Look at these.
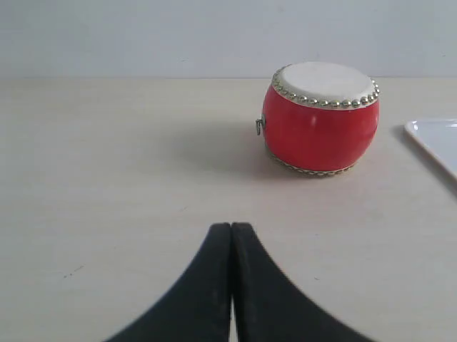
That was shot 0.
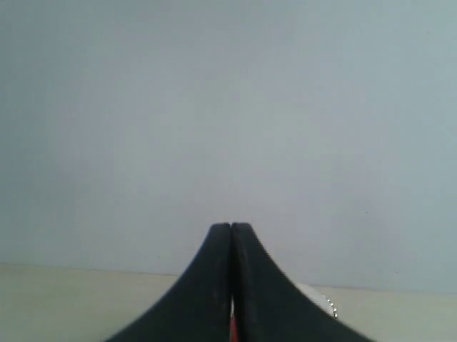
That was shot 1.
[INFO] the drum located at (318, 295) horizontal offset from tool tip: 118 mm to the right.
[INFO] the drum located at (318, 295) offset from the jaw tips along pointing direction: 272 mm.
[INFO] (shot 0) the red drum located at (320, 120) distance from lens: 376 mm.
